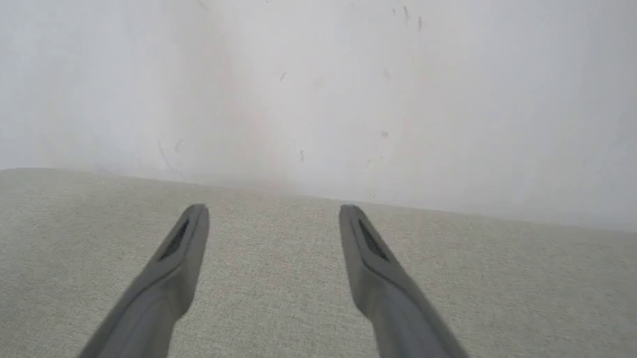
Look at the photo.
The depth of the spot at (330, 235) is 354 mm.
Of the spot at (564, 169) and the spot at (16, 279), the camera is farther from the spot at (564, 169).
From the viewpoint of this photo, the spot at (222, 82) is 509 mm away.
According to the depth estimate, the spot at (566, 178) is 502 mm from the camera.
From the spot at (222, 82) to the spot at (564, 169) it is 498 mm.
